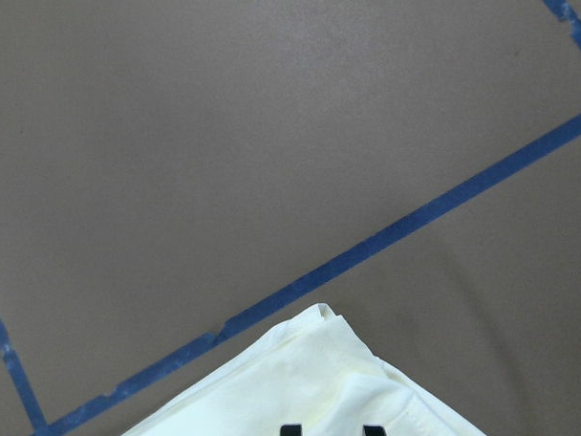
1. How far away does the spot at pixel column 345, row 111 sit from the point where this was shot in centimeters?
26.2 centimeters
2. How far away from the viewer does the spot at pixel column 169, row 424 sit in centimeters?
25.6 centimeters
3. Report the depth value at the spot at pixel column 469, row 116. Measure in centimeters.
24.8 centimeters
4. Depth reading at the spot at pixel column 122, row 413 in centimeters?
26.9 centimeters
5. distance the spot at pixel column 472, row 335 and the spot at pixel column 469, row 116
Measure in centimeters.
12.1 centimeters
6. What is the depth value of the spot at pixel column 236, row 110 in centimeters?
27.5 centimeters
